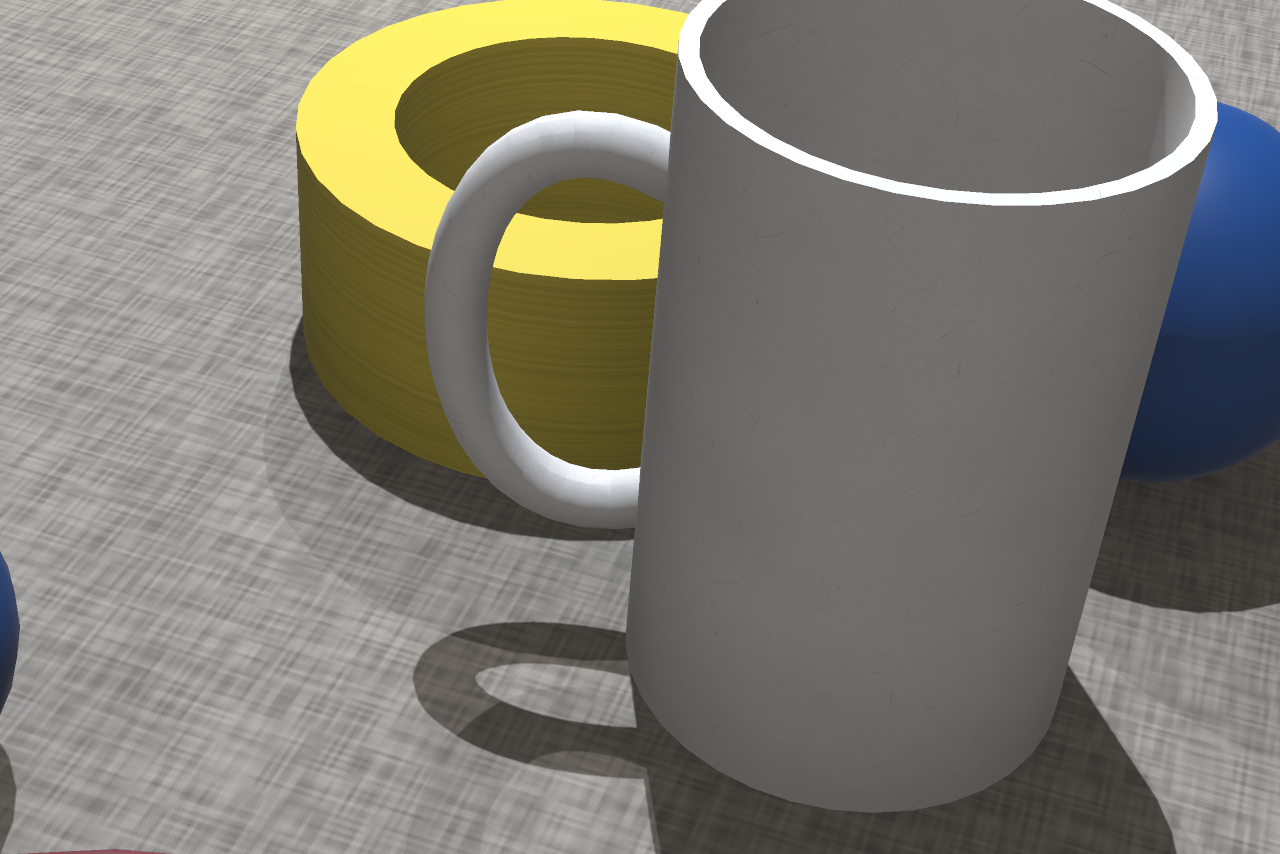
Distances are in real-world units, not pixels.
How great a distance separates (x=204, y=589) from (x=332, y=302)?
0.065 metres

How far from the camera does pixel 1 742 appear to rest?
0.320 m

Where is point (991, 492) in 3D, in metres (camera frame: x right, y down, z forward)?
(0.050, 0.009, 0.283)

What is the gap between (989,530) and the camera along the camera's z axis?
288mm

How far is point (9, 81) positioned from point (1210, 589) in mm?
311

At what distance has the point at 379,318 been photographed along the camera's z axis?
37.4 cm

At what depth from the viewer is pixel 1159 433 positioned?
1.182 ft

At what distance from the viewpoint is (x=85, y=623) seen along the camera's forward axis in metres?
0.343

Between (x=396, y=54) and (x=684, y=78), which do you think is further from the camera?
(x=396, y=54)

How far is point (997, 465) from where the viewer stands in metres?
0.280

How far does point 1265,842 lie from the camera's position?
32.2cm

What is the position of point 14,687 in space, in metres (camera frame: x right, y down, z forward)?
(-0.103, 0.043, 0.330)

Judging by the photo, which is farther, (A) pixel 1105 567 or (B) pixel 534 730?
(A) pixel 1105 567

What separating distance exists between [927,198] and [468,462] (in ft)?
0.492

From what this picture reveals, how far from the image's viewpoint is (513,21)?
432 millimetres

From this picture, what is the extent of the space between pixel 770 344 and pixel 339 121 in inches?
5.79

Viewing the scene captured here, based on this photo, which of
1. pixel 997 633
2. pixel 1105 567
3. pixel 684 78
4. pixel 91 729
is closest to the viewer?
pixel 684 78

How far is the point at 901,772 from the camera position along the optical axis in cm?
31.6

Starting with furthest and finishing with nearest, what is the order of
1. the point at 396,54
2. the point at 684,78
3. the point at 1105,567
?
the point at 396,54
the point at 1105,567
the point at 684,78

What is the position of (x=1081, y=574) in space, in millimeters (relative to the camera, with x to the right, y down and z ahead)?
(69, 23, 311)

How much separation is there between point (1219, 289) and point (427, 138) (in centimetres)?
16.7

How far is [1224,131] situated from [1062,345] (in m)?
0.109
